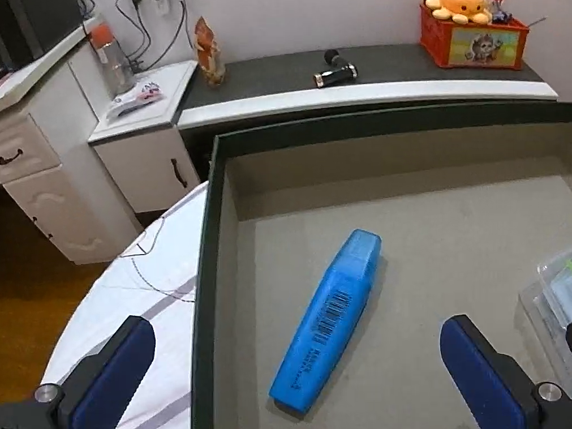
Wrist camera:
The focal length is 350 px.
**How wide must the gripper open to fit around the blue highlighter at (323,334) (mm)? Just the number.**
26

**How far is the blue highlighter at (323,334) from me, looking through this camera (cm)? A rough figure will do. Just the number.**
16

